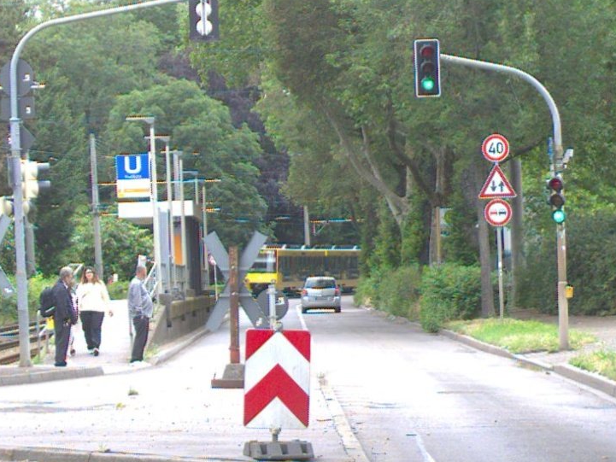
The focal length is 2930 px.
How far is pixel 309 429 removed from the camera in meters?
22.2

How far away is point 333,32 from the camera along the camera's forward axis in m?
77.2

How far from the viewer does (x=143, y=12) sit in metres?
45.8

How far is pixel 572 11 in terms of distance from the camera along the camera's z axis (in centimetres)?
6756

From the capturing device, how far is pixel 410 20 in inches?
2631

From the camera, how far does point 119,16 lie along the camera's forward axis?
150 feet
